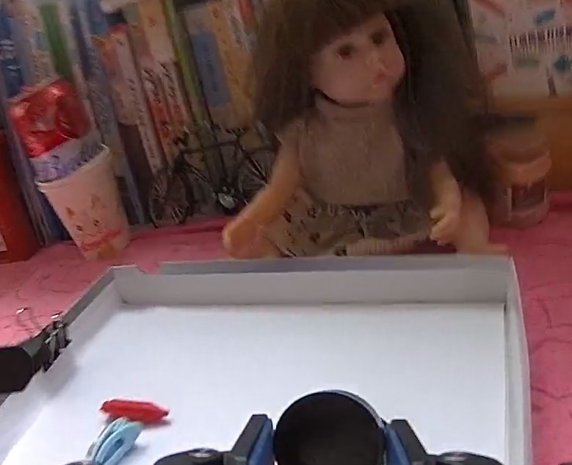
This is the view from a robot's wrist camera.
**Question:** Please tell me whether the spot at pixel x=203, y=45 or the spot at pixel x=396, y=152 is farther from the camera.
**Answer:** spot at pixel x=203, y=45

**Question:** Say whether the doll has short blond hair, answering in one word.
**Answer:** No

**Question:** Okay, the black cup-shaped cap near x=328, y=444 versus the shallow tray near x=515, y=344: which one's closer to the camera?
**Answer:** black cup-shaped cap

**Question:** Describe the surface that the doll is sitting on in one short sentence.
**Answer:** The doll is sitting on a pink surface.

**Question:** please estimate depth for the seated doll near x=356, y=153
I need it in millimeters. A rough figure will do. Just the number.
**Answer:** 404

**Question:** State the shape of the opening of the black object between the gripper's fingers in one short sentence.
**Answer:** The opening of the black object is round.

